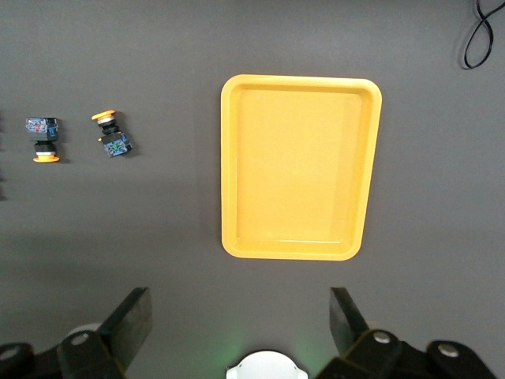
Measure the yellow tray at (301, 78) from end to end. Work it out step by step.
True span ≈ 33.3 cm
Endpoints: (295, 259), (301, 76)
Span in the image = √((301 - 295)² + (259 - 76)²) = 183 px
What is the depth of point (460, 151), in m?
0.55
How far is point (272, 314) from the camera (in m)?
0.66
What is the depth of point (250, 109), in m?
0.53
